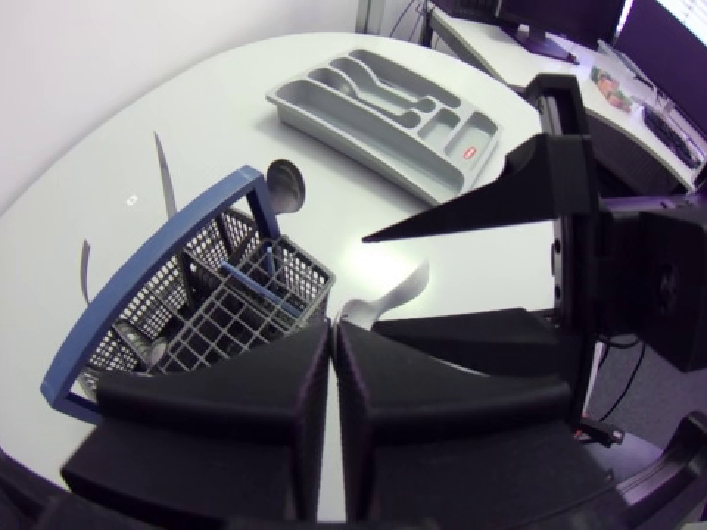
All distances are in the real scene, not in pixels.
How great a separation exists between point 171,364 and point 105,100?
0.626 metres

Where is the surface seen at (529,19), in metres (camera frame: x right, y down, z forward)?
(0.652, -0.851, 0.827)

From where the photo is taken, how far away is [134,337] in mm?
256

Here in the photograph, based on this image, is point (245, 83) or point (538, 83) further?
point (245, 83)

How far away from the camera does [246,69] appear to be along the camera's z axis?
2.043 feet

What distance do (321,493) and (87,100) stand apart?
77.5cm

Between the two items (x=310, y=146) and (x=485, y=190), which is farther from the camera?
(x=310, y=146)

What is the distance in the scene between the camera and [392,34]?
117.7 cm

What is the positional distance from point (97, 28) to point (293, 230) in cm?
56.5

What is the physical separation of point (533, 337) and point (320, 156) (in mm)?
459

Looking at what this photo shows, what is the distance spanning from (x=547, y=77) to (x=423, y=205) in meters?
0.386

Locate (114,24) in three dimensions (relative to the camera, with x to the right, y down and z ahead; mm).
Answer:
(-460, -460, 391)

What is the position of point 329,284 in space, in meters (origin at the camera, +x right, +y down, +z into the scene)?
(-0.020, 0.016, 0.275)

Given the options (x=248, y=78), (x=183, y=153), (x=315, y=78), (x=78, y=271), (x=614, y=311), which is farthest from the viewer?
(x=248, y=78)

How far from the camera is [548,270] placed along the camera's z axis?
18.10 inches

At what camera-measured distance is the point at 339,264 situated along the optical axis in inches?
16.56

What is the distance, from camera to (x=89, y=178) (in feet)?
1.434

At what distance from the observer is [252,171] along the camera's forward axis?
21.1 centimetres

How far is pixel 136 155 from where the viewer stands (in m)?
0.471

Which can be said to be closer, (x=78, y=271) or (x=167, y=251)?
(x=167, y=251)

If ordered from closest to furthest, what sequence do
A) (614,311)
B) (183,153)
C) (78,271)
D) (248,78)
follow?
(614,311) < (78,271) < (183,153) < (248,78)

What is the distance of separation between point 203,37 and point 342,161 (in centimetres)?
52.2

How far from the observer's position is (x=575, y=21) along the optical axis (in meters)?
0.819
